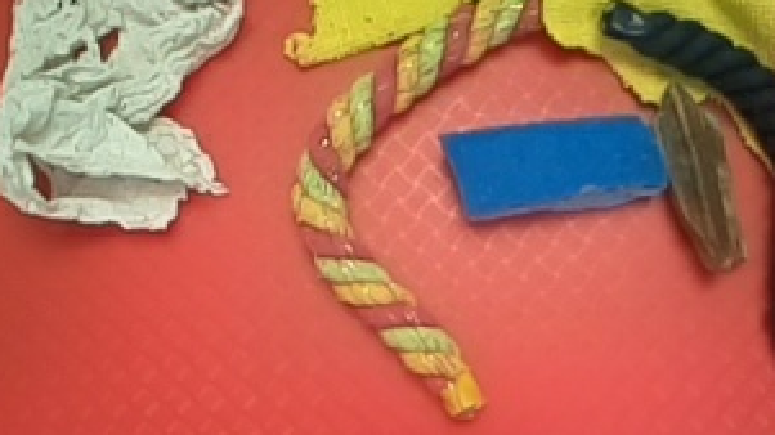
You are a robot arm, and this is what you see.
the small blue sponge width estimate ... 3cm
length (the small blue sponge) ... 7cm
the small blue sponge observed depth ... 28cm
